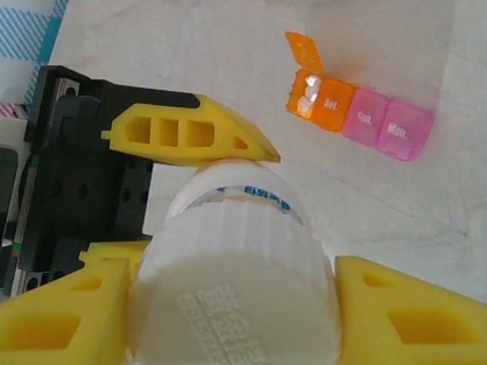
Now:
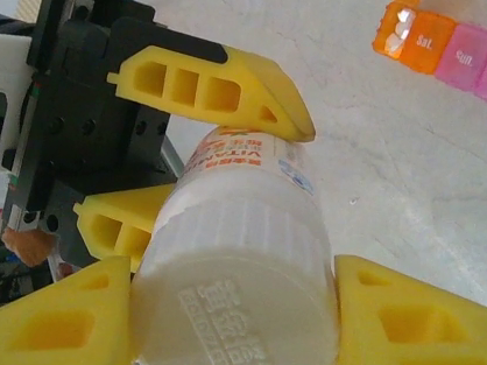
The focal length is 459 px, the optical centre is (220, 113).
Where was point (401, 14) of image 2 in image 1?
[309, 80]
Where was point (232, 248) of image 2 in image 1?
moved
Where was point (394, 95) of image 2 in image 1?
[308, 150]
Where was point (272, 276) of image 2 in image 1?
moved
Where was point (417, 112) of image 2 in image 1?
[329, 165]
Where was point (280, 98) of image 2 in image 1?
moved
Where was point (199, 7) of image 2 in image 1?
[118, 70]
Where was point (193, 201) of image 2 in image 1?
moved
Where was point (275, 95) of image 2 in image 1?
moved
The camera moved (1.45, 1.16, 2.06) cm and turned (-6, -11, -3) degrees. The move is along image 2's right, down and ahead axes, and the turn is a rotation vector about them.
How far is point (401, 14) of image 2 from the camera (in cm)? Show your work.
Same point in image 1: (309, 80)
Lens distortion: small
With the camera's turn undone = (309, 80) rotated by (6, 11, 3) degrees = (410, 35)
Parallax in y = 35 - 14 = 21 px
Pixels from centre = 35 - 113 = -78 px
Depth = (focal length * move down - pixels from centre * move ahead) / parallax = (459 * 1.16 - (-78) * 2.06) / 21 = (532.44 - (-160.68)) / 21 = 693.12 / 21 = 33.0 cm
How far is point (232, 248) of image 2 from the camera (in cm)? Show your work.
Same point in image 1: it moved, so can't triangulate
Estimated depth: about 7.8 cm
